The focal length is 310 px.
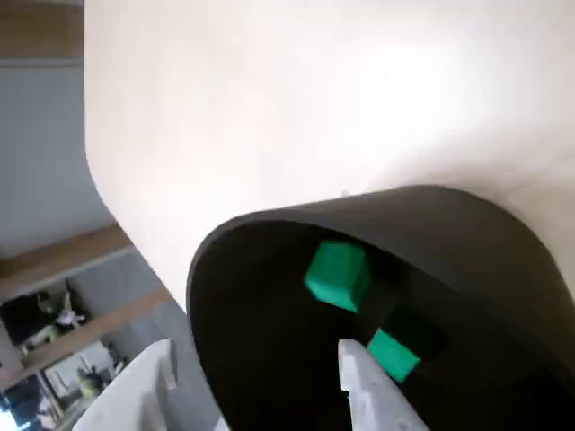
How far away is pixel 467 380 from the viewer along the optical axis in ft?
0.515

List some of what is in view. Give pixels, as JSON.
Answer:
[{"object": "pot", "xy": [449, 225]}]

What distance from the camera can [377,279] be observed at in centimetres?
17.1
